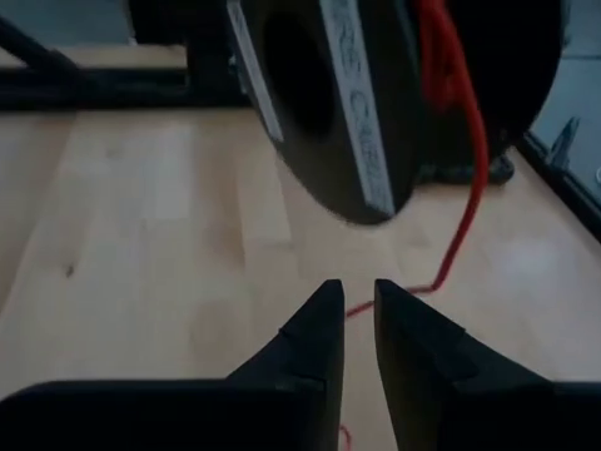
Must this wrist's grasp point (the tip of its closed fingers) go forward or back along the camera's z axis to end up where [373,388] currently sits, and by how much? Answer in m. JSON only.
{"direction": "forward", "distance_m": 0.162}

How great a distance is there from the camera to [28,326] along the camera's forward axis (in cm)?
28.8

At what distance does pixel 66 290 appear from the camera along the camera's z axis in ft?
1.02

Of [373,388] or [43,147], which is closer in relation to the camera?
[373,388]

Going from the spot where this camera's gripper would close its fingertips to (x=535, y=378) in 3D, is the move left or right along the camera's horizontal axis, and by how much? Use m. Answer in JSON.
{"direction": "right", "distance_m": 0.017}

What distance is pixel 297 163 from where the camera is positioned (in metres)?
0.10

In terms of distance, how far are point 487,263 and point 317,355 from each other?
1.098ft

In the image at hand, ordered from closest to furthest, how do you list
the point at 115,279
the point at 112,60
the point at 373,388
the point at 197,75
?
the point at 373,388 < the point at 115,279 < the point at 197,75 < the point at 112,60

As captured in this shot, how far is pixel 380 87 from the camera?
6.1cm

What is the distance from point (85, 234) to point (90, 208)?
3.3 cm

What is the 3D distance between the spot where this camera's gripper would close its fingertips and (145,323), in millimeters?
231

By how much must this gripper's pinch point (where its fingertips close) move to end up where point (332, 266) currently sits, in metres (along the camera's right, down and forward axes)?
(0.011, 0.015, 0.234)

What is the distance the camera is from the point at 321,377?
0.192ft

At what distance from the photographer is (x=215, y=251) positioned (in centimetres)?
34.6

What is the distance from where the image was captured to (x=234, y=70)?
1.594ft

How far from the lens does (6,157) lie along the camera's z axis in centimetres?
41.4

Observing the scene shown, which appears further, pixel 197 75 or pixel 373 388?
pixel 197 75

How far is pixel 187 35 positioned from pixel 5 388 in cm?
36.9

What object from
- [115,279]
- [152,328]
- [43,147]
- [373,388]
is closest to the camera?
[373,388]

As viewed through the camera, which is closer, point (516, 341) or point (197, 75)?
point (516, 341)

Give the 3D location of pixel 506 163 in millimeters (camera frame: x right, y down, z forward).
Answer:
(227, -68, 435)

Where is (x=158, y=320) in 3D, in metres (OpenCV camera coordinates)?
(-0.102, 0.068, 0.297)

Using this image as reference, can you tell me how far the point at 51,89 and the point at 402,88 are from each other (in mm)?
530

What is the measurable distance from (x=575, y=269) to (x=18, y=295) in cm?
45.9

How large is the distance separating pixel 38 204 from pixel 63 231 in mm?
44

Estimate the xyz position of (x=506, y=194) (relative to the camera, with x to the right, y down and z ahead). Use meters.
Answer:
(0.222, -0.033, 0.426)

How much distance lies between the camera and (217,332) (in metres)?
0.29
